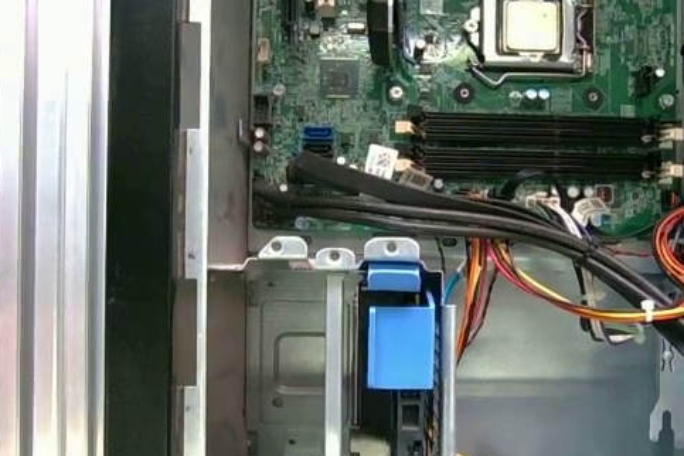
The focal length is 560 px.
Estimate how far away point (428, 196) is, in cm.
24.9
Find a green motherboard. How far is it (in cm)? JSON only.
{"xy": [317, 75], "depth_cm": 31.8}
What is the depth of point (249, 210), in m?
0.317
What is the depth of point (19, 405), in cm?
32.5
